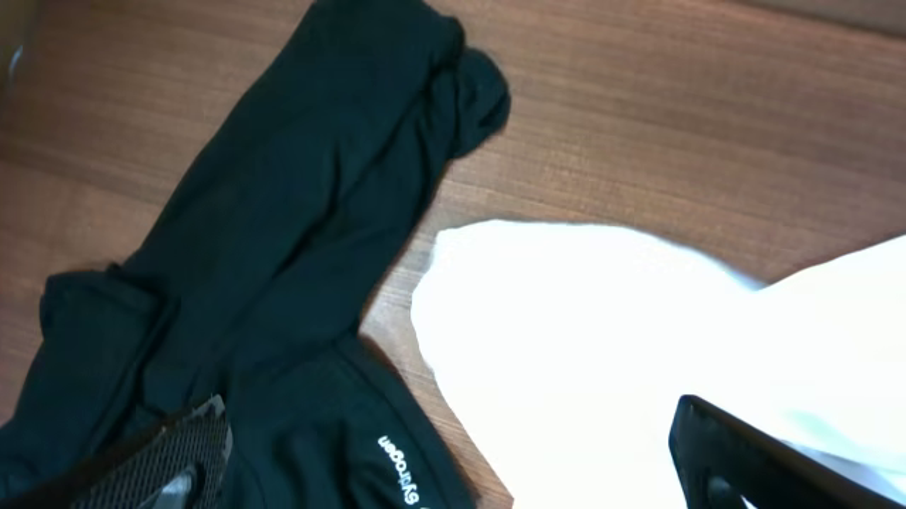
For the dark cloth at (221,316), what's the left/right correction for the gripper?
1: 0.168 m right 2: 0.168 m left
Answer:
2
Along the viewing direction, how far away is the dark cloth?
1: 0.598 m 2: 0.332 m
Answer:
2
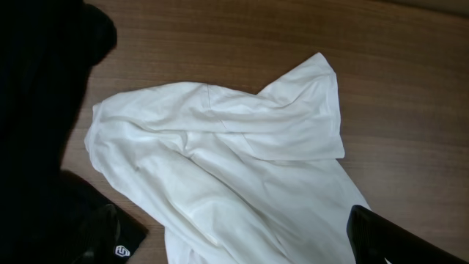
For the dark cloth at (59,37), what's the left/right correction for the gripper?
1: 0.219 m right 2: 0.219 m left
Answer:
2
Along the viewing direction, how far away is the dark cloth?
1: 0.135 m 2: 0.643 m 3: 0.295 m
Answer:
3
